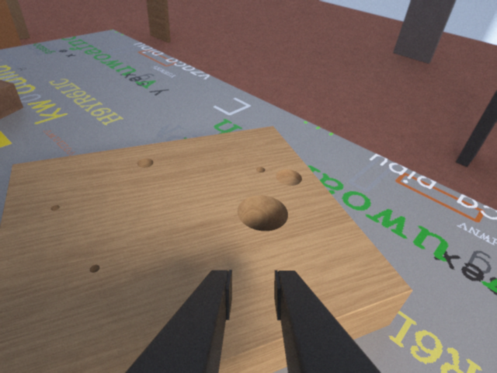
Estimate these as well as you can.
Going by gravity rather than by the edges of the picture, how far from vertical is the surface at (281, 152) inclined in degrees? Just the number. 90
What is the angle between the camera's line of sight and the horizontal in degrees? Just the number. 40
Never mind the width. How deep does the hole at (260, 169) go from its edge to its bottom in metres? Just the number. 0.004
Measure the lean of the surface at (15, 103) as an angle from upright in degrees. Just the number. 0
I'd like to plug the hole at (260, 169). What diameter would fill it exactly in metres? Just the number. 0.006
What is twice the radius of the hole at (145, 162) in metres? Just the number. 0.011
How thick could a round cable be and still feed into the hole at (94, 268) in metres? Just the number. 0.005
